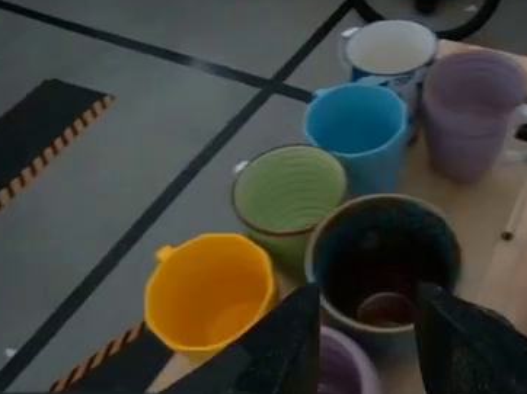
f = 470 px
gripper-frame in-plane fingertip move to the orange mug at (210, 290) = Left 10.3 centimeters / down 11.1 centimeters
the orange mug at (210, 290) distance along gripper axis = 22.3 centimeters
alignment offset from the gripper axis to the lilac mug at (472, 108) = Right 11.1 centimeters / up 1.3 centimeters
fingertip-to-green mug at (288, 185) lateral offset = Left 4.6 centimeters
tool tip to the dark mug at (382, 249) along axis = 23.1 centimeters
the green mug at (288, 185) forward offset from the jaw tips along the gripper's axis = 27.2 centimeters
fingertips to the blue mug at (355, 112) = 33.2 centimeters
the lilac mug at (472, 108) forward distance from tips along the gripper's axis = 32.7 centimeters
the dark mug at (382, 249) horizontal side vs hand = Right
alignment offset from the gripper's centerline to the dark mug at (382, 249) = Right 2.6 centimeters / down 8.1 centimeters
